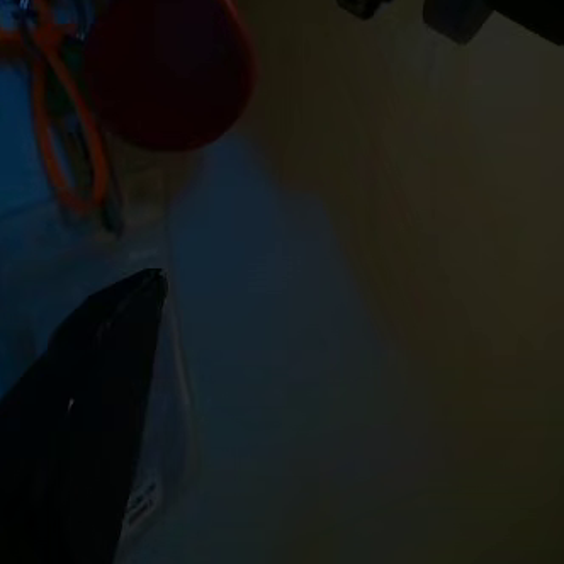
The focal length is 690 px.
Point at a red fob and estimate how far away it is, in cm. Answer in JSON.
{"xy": [165, 46], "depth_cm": 15.1}
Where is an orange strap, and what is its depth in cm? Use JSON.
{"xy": [48, 95], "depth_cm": 15.7}
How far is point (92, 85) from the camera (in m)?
0.158
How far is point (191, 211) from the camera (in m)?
0.189
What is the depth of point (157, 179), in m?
0.180
